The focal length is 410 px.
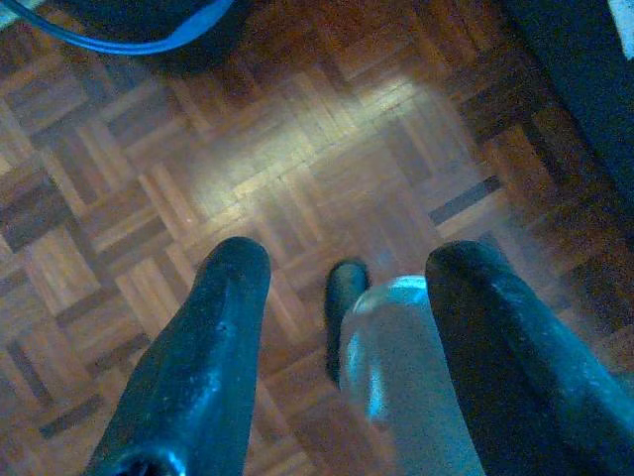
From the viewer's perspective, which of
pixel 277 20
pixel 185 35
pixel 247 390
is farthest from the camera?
pixel 277 20

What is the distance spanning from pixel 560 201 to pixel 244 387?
0.721 metres

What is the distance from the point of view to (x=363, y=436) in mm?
652

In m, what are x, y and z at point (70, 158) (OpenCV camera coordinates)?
(-0.404, -0.131, 0.651)

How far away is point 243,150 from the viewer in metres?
0.646

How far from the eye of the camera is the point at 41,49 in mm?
651

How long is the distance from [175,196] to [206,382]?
635mm

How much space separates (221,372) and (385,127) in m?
0.632

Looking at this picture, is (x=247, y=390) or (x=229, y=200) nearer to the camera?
(x=247, y=390)

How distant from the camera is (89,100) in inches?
25.53

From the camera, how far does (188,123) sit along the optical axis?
0.646m

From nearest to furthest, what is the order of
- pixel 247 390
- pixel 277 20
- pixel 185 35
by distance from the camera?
pixel 247 390 < pixel 185 35 < pixel 277 20

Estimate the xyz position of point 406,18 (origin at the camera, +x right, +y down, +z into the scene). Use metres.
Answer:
(0.147, -0.357, 0.642)

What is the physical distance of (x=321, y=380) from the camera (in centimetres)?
65.1

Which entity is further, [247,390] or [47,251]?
[47,251]

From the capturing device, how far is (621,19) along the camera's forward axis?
1.420ft

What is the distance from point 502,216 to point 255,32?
50.4 centimetres

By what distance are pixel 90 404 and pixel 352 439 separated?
43.5cm

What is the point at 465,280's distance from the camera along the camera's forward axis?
82 millimetres

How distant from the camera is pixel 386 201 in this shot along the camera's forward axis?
25.43 inches

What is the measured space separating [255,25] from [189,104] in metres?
0.167

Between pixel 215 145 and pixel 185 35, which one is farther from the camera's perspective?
pixel 215 145

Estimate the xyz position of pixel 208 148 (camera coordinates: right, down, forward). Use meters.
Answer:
(-0.176, -0.145, 0.646)
